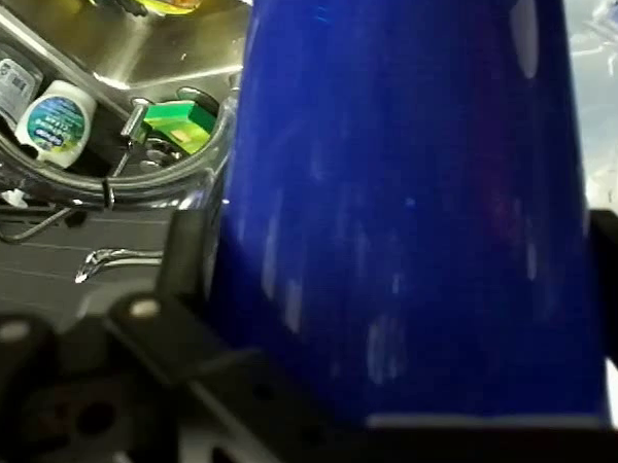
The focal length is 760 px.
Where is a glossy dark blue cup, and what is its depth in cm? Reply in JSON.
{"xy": [405, 278], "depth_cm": 11.7}
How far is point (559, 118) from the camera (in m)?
0.134
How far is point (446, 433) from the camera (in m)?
0.094
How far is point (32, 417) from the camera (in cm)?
10.0
